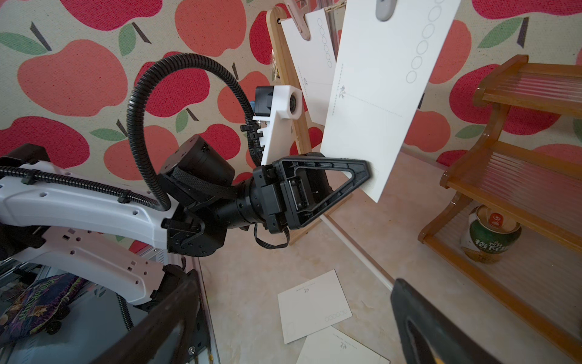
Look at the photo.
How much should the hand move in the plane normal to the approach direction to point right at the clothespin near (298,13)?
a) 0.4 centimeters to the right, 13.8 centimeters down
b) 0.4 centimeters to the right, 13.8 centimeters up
b) 0.4 centimeters to the right, 13.8 centimeters up
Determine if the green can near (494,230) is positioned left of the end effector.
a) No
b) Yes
a) No
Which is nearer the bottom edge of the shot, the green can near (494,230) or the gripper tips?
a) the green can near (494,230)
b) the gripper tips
b) the gripper tips
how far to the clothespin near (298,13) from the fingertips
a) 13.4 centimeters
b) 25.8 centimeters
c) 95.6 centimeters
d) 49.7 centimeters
b) 25.8 centimeters
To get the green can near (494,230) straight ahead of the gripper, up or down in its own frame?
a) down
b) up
a) down
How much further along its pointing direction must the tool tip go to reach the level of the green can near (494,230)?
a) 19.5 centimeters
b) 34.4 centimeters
a) 19.5 centimeters
